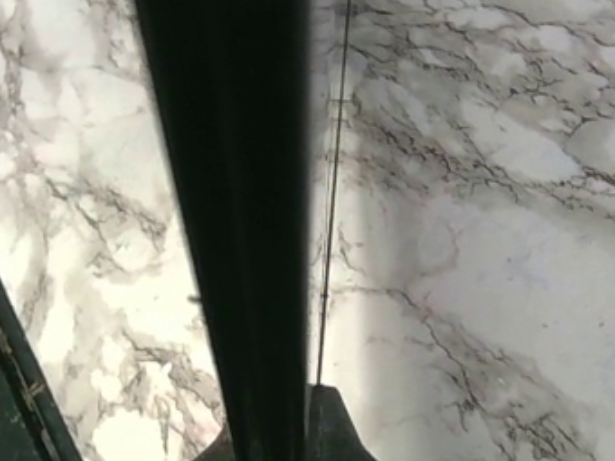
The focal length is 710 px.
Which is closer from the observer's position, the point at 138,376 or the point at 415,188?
the point at 415,188

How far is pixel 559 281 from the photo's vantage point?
0.318 m

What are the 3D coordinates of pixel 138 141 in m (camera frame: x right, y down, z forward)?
(-0.112, -0.058, 0.485)

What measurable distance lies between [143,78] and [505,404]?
339mm

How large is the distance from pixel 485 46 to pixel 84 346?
0.290 meters

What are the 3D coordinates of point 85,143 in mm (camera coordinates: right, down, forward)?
(-155, -59, 509)

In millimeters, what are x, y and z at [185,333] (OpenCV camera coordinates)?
(-69, 59, 401)

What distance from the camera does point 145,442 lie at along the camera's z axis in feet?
1.251

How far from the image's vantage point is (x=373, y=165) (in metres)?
0.392

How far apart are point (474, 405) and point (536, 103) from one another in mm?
156

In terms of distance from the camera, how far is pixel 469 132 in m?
0.373

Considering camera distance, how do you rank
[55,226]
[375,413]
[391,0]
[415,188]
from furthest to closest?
1. [55,226]
2. [391,0]
3. [415,188]
4. [375,413]

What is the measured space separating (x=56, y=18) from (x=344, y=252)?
355mm

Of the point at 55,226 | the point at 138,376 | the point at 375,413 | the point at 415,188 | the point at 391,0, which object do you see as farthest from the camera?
the point at 55,226

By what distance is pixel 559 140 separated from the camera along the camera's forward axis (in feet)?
1.143

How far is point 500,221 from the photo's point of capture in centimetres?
34.4

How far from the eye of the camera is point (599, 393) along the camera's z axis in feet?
0.951

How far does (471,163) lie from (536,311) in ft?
0.287

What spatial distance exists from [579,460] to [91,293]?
302 mm

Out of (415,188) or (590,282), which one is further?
(415,188)

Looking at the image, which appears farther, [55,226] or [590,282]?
[55,226]

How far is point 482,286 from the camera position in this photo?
13.13 inches

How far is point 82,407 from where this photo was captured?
16.19 inches
